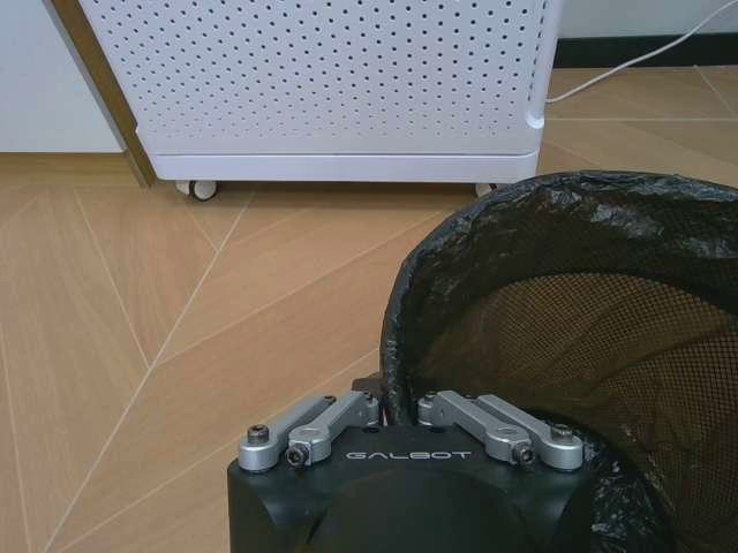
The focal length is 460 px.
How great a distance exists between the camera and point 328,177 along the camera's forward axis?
2.219 ft

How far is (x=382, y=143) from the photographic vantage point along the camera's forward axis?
2.035ft

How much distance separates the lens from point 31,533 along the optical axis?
415 millimetres

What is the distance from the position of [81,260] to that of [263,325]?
32.1 centimetres

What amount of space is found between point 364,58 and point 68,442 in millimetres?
537

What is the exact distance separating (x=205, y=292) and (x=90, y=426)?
0.678 ft

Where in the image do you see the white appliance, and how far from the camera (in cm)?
[324, 80], 56.5 cm

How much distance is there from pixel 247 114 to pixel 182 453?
430 mm

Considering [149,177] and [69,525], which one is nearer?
[69,525]

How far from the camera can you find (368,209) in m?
0.708

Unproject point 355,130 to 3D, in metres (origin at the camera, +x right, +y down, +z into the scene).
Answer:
(-0.018, -0.203, 0.611)

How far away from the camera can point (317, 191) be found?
0.753m

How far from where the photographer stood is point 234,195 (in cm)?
76.5

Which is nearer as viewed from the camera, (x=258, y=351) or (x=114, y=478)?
(x=114, y=478)

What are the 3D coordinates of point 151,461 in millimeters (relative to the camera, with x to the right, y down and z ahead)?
(-219, 181, 455)

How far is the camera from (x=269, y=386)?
1.655 ft

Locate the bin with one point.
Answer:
(554, 300)

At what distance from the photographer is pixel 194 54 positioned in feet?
1.848

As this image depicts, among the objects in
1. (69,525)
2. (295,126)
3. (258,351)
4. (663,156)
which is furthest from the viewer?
(663,156)
